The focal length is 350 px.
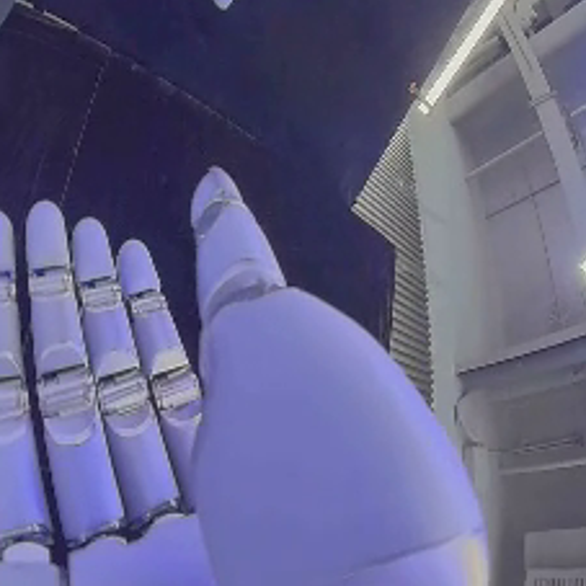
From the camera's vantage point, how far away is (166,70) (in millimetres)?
845

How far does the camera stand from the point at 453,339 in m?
2.01

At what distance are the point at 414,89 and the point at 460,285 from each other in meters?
1.47

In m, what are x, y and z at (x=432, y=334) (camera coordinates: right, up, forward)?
(0.769, -0.178, 1.845)

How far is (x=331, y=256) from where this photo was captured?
116.7 centimetres

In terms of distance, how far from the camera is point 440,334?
6.271 ft

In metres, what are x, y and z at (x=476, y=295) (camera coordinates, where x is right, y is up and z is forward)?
(1.353, -0.011, 2.399)

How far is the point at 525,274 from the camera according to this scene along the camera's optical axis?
2450 millimetres

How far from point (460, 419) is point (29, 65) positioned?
2167 millimetres

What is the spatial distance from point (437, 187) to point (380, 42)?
1.59 meters

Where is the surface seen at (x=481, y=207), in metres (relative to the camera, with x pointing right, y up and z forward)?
(1.717, 0.613, 2.910)

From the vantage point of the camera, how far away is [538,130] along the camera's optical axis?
2.39 m

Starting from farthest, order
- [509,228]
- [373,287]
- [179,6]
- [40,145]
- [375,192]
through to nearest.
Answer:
[509,228], [375,192], [373,287], [179,6], [40,145]

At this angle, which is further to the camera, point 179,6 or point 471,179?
point 471,179

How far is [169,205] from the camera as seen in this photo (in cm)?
81.9

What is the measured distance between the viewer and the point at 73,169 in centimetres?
67.7

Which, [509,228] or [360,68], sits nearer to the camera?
[360,68]

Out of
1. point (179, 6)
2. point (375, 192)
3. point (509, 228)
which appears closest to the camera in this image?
point (179, 6)

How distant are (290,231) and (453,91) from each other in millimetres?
2892

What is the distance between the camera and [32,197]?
60.4 centimetres

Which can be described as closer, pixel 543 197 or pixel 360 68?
pixel 360 68

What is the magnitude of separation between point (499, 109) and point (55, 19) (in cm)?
329.3

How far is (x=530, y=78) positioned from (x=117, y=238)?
9.822ft
